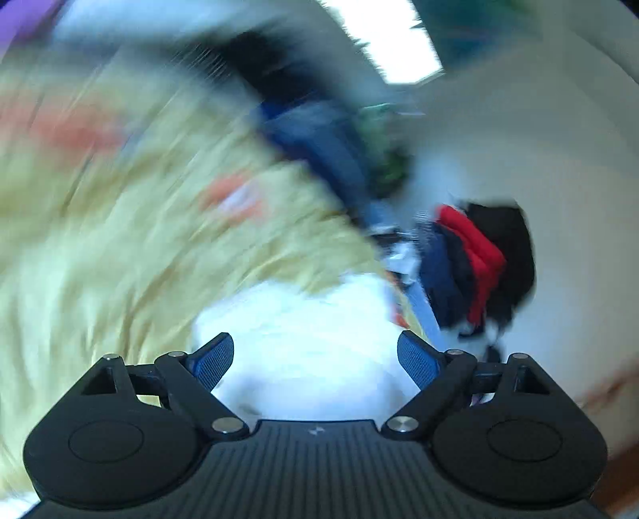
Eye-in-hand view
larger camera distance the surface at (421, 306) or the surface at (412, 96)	surface at (412, 96)
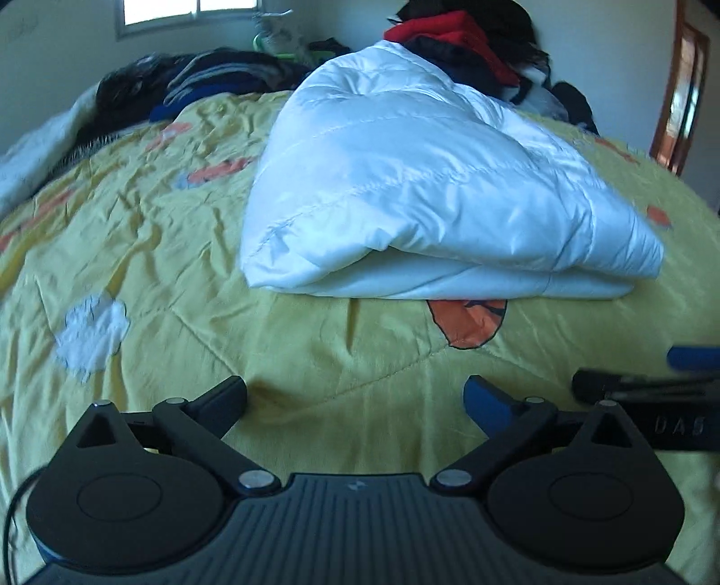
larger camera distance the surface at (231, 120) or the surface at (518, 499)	surface at (231, 120)
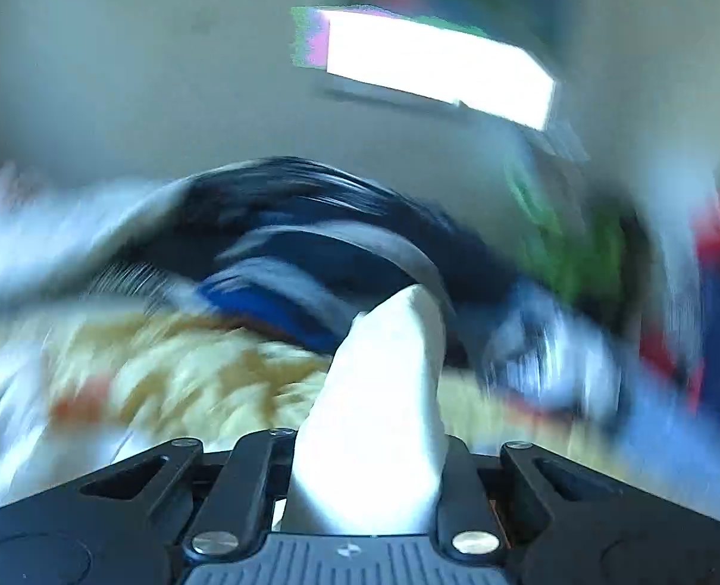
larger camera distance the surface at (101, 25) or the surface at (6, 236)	surface at (101, 25)
